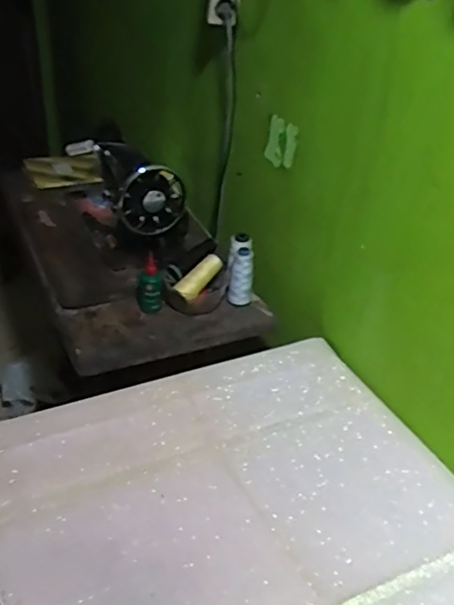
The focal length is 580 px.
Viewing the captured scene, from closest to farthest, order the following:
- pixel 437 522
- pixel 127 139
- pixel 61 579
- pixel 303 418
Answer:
1. pixel 61 579
2. pixel 437 522
3. pixel 303 418
4. pixel 127 139

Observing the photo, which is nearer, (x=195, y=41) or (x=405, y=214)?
(x=405, y=214)

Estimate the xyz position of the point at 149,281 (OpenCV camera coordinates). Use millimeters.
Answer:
(-139, -37, 1032)

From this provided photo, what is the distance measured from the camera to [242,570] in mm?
664

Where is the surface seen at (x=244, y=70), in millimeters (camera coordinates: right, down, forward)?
(29, -404, 1034)

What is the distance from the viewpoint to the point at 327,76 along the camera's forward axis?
0.896 meters

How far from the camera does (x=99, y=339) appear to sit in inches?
39.68

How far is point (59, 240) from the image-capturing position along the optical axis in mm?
1256

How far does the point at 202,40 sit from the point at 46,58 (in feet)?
2.642

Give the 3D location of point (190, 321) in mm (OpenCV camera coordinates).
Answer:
(-67, 36, 1056)

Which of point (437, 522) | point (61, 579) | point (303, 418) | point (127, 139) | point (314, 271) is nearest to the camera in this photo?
point (61, 579)

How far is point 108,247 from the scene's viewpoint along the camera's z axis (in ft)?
3.820

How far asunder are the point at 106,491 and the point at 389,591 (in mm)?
369

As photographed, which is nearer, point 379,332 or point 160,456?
point 160,456

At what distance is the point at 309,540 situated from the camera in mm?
704

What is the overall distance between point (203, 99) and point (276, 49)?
1.366 feet

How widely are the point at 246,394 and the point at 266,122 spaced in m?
0.489

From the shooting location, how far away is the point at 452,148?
2.280ft

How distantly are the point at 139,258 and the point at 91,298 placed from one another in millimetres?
125

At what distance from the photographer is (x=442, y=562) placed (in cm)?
69.3

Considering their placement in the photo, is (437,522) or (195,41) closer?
(437,522)

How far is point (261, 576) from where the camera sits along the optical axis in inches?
26.04

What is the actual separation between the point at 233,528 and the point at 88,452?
0.230 meters
